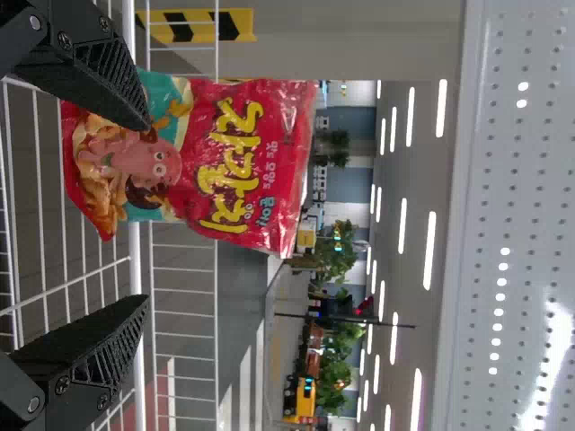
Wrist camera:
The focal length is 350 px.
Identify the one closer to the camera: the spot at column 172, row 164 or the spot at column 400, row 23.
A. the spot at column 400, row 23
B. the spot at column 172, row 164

B

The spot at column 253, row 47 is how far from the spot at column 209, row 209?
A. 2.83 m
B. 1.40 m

B

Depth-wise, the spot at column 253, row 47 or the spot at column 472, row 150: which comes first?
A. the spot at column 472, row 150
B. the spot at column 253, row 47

A

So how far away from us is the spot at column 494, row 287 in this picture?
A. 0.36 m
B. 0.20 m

A

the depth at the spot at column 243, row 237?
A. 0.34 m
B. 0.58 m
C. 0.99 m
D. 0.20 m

A

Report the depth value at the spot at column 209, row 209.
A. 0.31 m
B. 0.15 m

A

